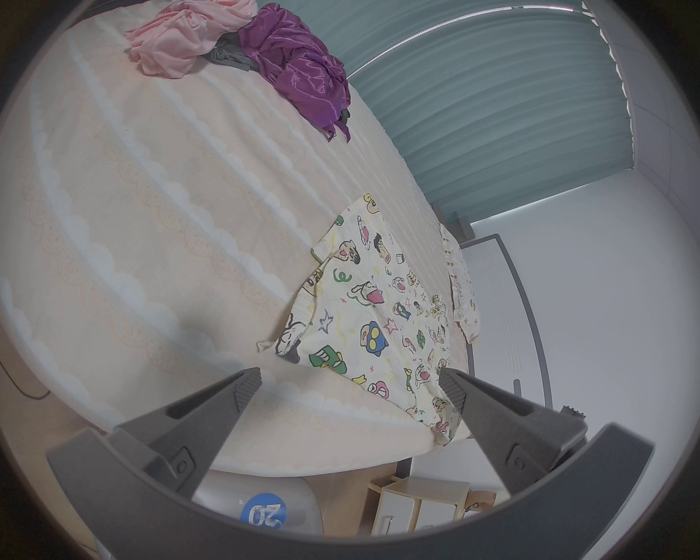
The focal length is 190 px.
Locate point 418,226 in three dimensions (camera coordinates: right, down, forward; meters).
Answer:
(0.283, -0.216, 0.725)

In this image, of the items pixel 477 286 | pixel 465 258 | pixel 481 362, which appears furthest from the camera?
pixel 465 258

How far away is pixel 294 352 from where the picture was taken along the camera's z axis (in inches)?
5.77

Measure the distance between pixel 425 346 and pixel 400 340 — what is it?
0.201 m

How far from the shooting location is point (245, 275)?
147 millimetres

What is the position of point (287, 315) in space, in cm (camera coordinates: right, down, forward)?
(-5.7, 3.3, 16.9)

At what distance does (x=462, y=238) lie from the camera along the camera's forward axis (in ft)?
5.076

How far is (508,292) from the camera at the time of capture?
1.089 metres

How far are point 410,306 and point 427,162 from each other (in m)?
1.468

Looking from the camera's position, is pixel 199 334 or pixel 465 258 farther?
pixel 465 258

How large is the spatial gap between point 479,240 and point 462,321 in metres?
1.016

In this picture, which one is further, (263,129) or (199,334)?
(263,129)

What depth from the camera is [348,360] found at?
18.9 cm

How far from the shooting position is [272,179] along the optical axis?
0.648 ft

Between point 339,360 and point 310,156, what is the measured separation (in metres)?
0.302

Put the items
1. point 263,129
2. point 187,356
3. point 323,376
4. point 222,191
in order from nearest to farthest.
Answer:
1. point 187,356
2. point 222,191
3. point 323,376
4. point 263,129

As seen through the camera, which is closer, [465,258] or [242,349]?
[242,349]

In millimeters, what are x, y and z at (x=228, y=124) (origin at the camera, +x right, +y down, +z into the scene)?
(-143, -186, 160)

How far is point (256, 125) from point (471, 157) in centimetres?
168.9

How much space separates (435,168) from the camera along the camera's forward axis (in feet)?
4.435

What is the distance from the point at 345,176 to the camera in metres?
0.344

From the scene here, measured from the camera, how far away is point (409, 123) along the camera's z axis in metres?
1.113

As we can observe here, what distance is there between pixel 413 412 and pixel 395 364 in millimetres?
132
